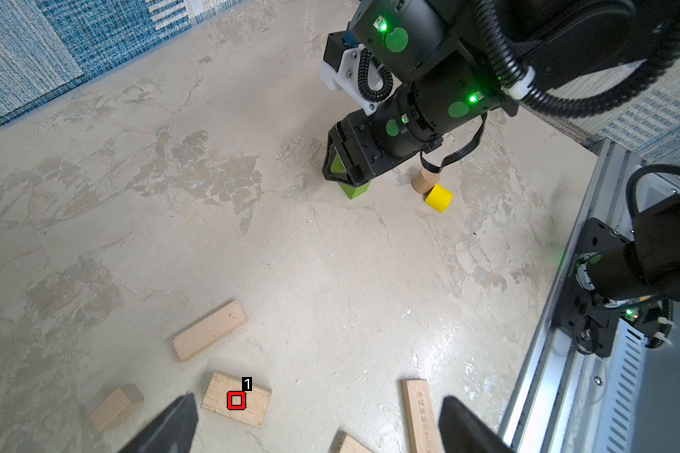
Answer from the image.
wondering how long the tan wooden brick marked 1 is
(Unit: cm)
Approximately 6.0 centimetres
